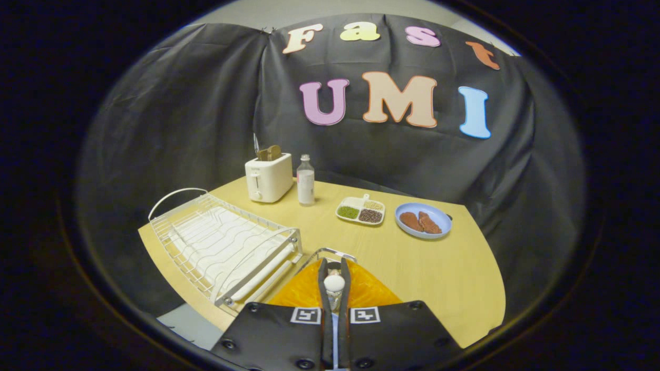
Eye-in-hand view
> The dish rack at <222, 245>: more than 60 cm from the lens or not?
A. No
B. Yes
A
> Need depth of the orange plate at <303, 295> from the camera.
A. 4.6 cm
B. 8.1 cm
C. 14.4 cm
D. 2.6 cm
B
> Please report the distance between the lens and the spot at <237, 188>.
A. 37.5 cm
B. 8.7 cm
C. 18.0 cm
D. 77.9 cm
D
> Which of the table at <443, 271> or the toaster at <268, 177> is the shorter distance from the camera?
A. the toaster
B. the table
B
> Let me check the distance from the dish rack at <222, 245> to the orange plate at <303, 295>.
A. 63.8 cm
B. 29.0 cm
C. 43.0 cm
C
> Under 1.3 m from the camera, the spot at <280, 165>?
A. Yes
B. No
A
